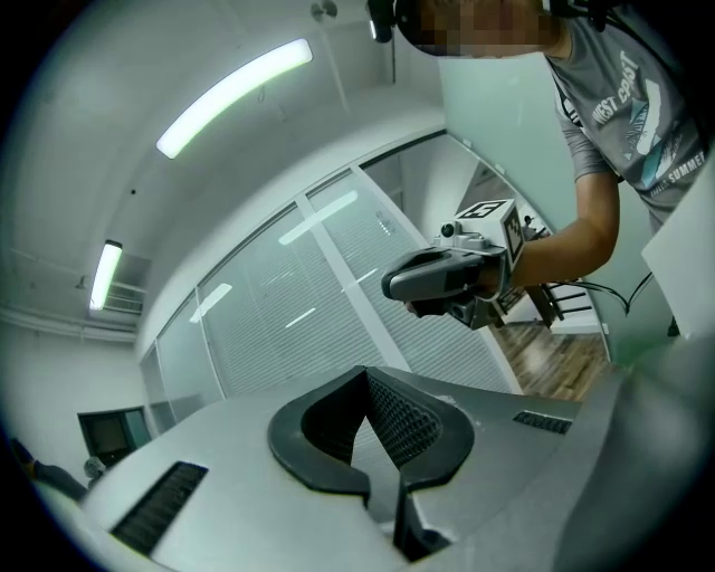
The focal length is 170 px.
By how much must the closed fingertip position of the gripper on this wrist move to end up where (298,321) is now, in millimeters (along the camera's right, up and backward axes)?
(-368, -161, -856)

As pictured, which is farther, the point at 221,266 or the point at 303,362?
the point at 221,266

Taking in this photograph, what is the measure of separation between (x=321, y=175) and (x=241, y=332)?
131.6cm

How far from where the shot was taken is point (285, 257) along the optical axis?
1.082m

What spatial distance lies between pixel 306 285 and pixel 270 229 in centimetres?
57.5

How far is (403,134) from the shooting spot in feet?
3.610

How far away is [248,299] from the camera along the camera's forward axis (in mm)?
1082

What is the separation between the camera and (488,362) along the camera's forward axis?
686 mm

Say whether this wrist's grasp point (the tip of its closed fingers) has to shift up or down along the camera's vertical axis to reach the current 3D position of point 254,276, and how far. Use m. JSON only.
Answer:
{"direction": "up", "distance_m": 0.119}

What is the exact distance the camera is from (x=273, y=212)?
3.835 ft

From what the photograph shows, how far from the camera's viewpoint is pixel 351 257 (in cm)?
97.9

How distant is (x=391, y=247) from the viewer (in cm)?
94.3

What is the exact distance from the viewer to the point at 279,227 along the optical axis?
1.148m

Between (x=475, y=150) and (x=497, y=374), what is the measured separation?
162.3 cm

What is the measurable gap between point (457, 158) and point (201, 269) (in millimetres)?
2474

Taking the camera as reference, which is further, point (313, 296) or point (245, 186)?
point (245, 186)

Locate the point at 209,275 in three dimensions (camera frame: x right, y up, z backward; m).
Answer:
(-1.340, 0.091, -1.219)

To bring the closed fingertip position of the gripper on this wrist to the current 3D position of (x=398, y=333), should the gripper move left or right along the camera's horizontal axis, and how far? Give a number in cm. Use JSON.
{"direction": "right", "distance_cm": 19.1}

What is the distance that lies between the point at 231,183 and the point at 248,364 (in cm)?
168.7

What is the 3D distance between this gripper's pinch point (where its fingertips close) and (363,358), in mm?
800

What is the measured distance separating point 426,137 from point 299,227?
1.272m

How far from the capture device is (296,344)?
3.073 ft

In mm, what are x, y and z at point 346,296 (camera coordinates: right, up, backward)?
(-68, -62, -935)

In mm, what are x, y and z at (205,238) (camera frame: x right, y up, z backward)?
(-1528, 468, -1296)
